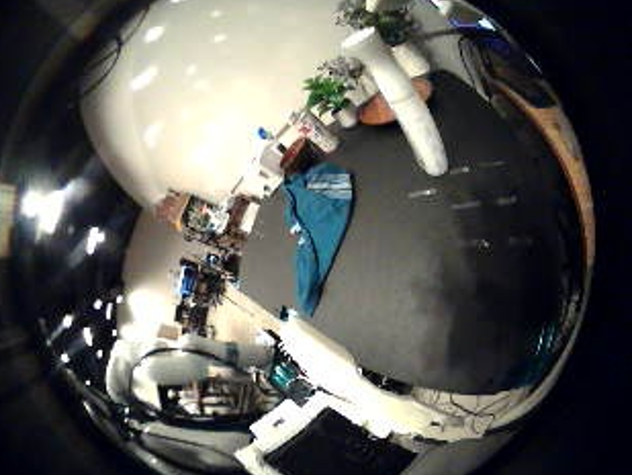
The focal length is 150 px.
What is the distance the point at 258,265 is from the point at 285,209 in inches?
10.44

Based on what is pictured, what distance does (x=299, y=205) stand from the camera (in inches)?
18.33

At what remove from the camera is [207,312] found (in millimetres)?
3860

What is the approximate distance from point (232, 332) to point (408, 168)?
334.4 centimetres

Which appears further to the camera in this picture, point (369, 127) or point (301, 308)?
point (369, 127)

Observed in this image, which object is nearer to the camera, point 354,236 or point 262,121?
point 354,236

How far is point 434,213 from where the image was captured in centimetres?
22.0

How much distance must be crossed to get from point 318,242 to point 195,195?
7.749 feet

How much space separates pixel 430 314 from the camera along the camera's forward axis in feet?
0.569

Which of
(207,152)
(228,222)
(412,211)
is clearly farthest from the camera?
(228,222)

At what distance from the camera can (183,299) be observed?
11.824ft

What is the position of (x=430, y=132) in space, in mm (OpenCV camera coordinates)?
(172, -156, 168)

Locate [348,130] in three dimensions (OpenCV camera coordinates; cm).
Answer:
(13.1, -42.3, 52.9)

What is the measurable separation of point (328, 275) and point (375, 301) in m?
0.127

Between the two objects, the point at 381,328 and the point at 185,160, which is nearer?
the point at 381,328

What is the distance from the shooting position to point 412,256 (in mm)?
227

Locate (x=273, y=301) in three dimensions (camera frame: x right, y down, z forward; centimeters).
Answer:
(-13.5, 20.4, 45.8)

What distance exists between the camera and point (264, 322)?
177.9 cm

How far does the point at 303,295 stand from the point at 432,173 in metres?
0.363

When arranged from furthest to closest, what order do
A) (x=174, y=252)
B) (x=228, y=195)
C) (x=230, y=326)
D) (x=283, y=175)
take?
1. (x=174, y=252)
2. (x=230, y=326)
3. (x=228, y=195)
4. (x=283, y=175)

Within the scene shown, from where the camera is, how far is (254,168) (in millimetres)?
714

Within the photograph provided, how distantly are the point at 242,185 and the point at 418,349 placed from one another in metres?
1.792

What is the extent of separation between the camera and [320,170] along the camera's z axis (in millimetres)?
402
